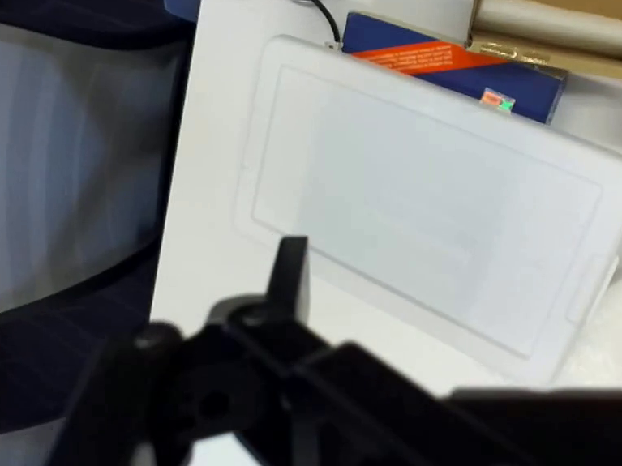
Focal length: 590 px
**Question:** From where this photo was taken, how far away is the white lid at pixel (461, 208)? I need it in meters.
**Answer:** 0.474 meters

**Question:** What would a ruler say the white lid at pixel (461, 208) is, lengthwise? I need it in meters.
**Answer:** 0.328 meters

